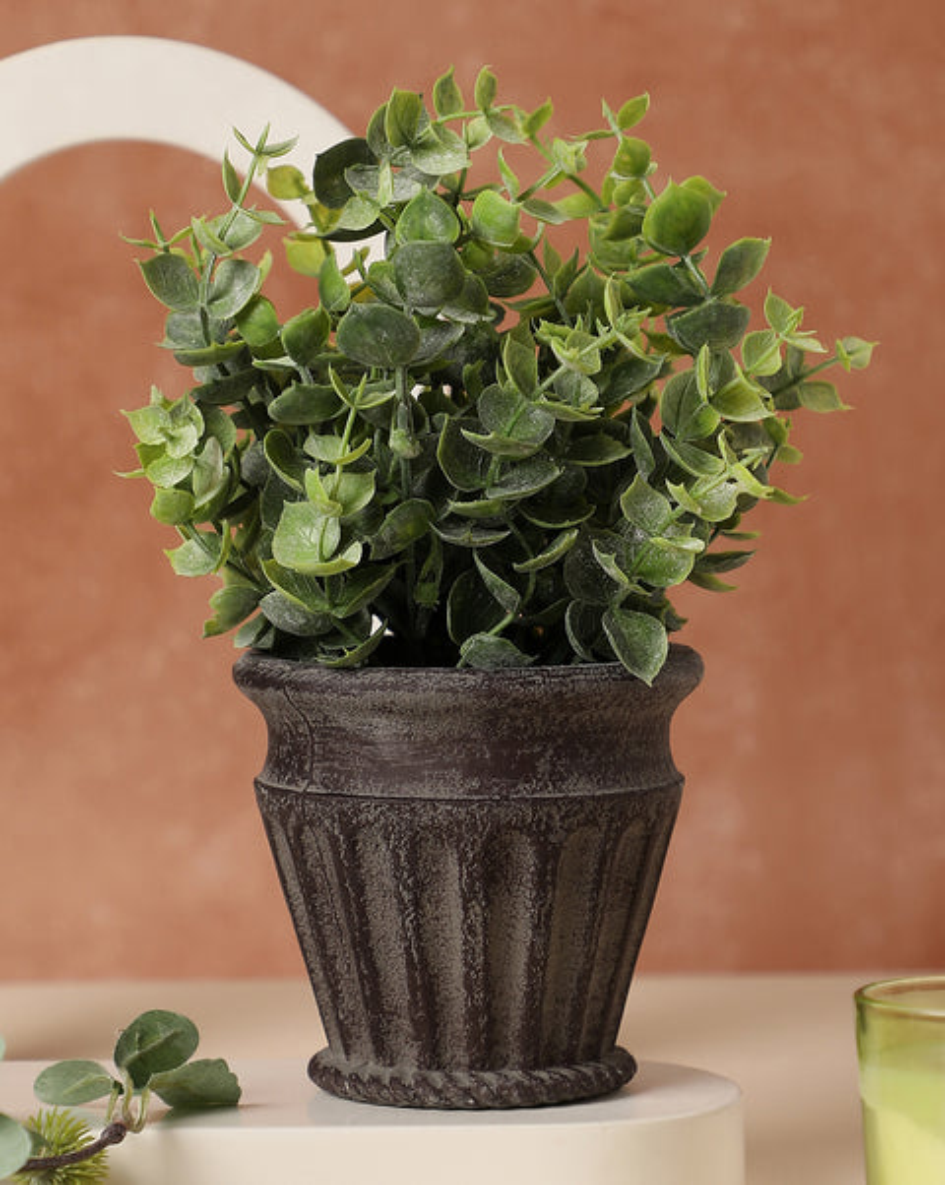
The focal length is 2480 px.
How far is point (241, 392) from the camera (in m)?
0.533
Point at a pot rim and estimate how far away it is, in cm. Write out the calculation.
Position in the image: (534, 674)
Opposite edges: (235, 670), (703, 670)
Size in pixels = 703 - 235 = 468 px
Actual size ≈ 10.0 cm
Distance from the camera = focal length · actual size / size in pixels = 2480 · 10.0 / 468 = 53.0 cm
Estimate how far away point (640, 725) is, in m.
0.529
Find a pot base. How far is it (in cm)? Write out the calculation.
Position in the image: (471, 1083)
Opposite edges: (317, 1083), (632, 1075)
Size in pixels = √((632 - 317)² + (1083 - 1075)²) = 315 px
Actual size ≈ 6.8 cm
Distance from the camera = focal length · actual size / size in pixels = 2480 · 6.8 / 315 = 53.5 cm
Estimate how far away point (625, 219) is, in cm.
54.3
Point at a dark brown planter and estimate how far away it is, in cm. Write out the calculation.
Position in the image: (467, 867)
Opposite edges: (455, 670), (483, 1107)
Size in pixels = √((483 - 455)² + (1107 - 670)²) = 438 px
Actual size ≈ 9.3 cm
Distance from the camera = focal length · actual size / size in pixels = 2480 · 9.3 / 438 = 52.7 cm
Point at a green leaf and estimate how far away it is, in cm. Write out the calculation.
Position in the image: (197, 1085)
Opposite edges: (150, 1085), (239, 1083)
Size in pixels = √((239 - 150)² + (1085 - 1083)²) = 89 px
Actual size ≈ 1.9 cm
Distance from the camera = focal length · actual size / size in pixels = 2480 · 1.9 / 89 = 52.9 cm
